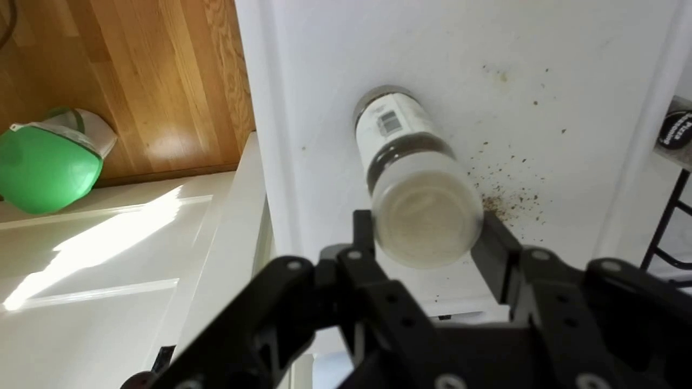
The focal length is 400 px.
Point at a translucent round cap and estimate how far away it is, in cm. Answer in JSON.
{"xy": [426, 200], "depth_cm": 15.8}
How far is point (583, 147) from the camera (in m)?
0.286
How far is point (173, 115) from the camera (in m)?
1.231
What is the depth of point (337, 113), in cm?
25.7
